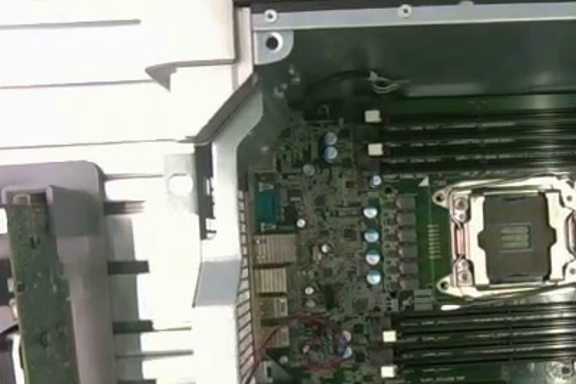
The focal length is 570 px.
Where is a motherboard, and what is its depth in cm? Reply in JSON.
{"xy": [457, 254], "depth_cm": 35.7}
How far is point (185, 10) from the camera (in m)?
0.205
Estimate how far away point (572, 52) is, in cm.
26.4
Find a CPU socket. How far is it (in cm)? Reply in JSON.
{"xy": [515, 242], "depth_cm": 35.9}
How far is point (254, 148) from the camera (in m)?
0.261
